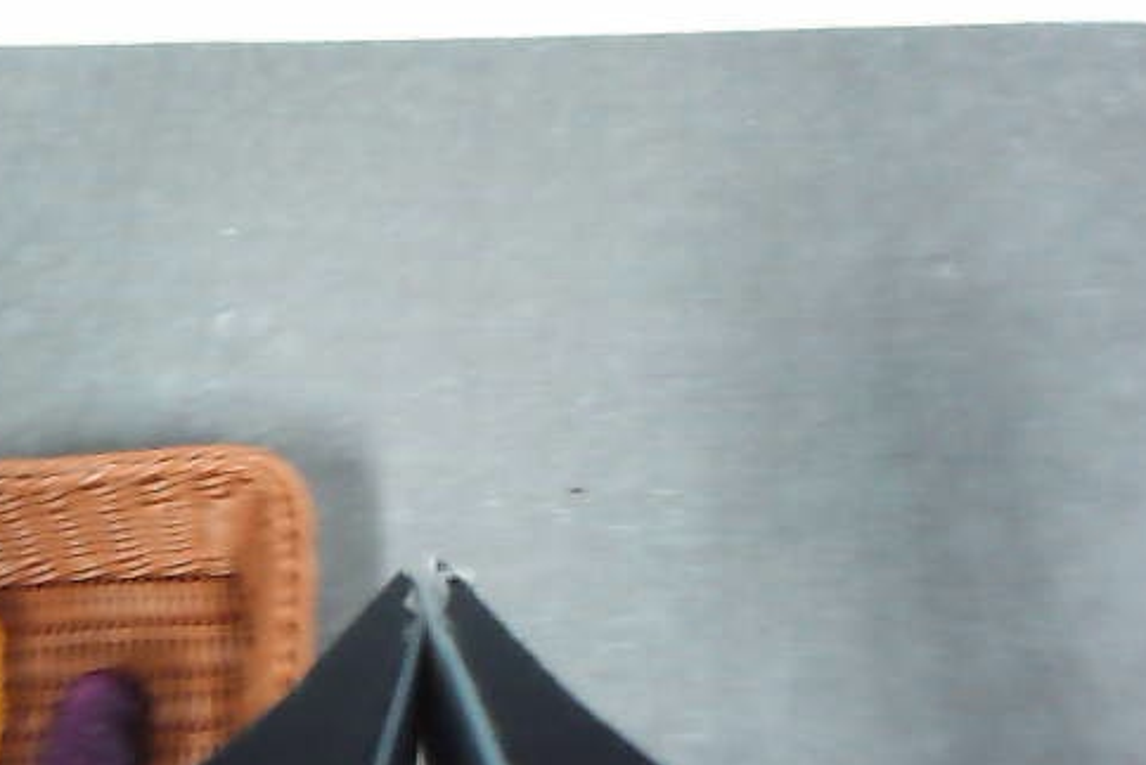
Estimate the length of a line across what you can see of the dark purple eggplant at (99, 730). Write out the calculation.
Actual size ~ 3.7 cm
Edges: (43, 730), (150, 730)
Size in the image = 150 - 43 = 107 px
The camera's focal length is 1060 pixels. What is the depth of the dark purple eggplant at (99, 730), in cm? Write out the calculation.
Distance = focal length * actual size / size in the image = 1060 * 3.7 / 107 = 36.7 cm
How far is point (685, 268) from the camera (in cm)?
52.6
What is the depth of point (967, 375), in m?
0.496
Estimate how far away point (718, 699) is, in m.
0.427
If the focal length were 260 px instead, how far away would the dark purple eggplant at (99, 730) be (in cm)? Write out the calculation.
Distance = focal length * actual size / size in the image = 260 * 3.7 / 107 = 9.0 cm
